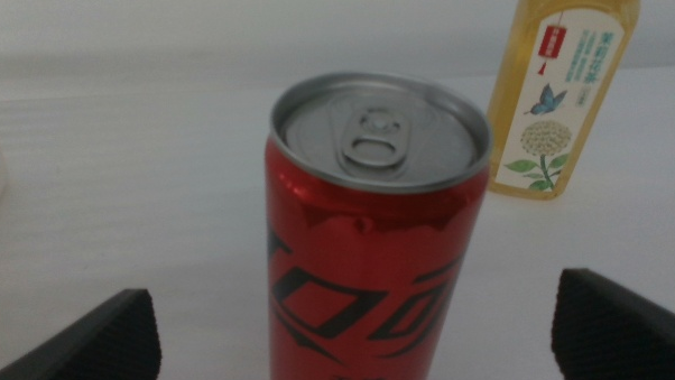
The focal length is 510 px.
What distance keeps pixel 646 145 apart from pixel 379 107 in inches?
13.87

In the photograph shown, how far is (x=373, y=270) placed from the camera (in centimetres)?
11.7

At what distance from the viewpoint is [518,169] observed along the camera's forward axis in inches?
12.91

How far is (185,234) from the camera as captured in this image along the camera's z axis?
297mm

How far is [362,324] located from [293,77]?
0.387 meters

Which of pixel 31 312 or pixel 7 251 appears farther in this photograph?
pixel 7 251

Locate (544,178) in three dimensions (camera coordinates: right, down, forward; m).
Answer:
(0.133, -0.007, 0.327)

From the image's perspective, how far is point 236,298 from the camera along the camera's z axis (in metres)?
0.264

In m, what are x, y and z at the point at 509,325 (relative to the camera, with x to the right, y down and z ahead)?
(0.088, 0.070, 0.261)

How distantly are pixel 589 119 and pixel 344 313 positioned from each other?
240 mm

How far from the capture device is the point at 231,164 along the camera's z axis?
35.3 cm

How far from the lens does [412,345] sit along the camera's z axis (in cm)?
14.2

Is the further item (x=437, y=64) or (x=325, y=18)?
(x=437, y=64)

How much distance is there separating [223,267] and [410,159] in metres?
0.184

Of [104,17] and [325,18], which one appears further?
[325,18]

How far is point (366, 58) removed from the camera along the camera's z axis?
497 mm

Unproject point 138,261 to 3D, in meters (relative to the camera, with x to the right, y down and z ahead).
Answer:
(-0.109, 0.039, 0.278)

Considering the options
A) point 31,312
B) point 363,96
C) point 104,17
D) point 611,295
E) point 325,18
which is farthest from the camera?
point 325,18

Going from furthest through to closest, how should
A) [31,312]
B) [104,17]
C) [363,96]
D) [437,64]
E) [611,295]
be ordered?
[437,64], [104,17], [31,312], [363,96], [611,295]

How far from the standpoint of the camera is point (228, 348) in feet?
0.797

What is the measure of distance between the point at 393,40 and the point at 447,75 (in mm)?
78

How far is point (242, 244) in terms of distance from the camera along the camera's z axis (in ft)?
0.966
